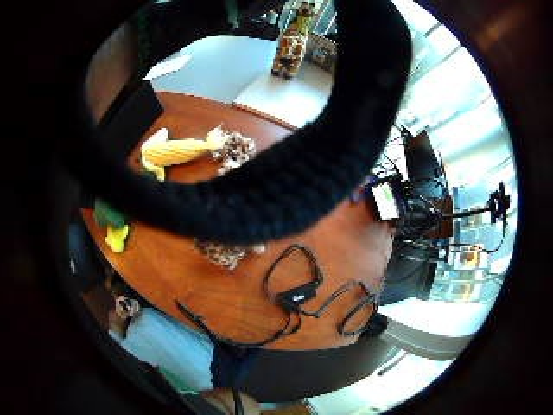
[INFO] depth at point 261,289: 0.270m
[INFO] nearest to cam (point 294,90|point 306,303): Point 306,303
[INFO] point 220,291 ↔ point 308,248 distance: 0.240m
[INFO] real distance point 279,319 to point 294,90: 0.726m
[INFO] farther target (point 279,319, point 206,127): Point 206,127
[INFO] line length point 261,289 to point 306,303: 0.134m
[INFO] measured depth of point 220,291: 0.245m
